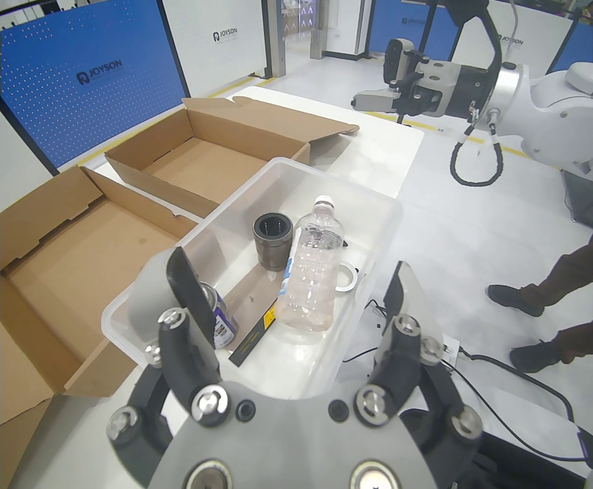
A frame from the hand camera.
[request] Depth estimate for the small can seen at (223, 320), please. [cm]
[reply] 24cm
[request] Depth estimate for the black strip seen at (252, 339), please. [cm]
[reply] 26cm
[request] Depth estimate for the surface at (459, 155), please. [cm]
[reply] 188cm
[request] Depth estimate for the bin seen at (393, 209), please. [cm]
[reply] 28cm
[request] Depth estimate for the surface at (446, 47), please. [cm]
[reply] 311cm
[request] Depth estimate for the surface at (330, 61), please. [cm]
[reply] 363cm
